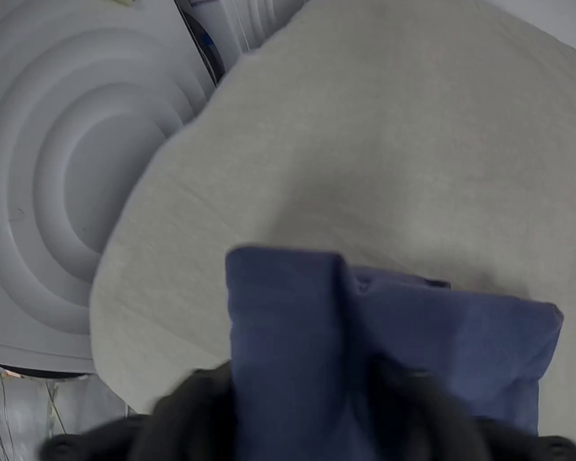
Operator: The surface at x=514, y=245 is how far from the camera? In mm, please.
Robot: 164 mm
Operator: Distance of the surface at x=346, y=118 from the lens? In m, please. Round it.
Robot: 0.25 m
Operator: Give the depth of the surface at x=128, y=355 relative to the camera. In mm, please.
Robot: 198 mm
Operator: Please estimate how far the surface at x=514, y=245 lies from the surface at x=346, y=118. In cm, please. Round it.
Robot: 21 cm
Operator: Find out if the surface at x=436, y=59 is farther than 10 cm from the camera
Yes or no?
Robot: Yes
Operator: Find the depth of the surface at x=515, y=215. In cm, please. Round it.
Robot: 17 cm
